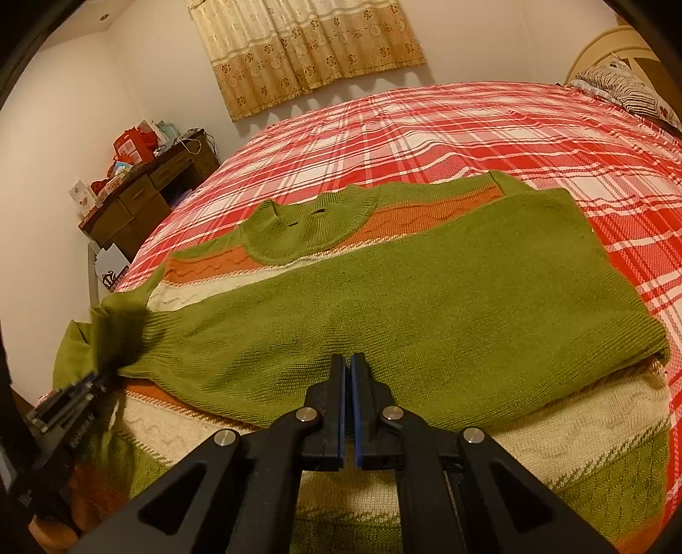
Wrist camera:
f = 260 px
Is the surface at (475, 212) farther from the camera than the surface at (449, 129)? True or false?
false
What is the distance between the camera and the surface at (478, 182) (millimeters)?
approximately 177 millimeters
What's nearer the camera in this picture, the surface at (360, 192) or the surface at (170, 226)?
the surface at (360, 192)
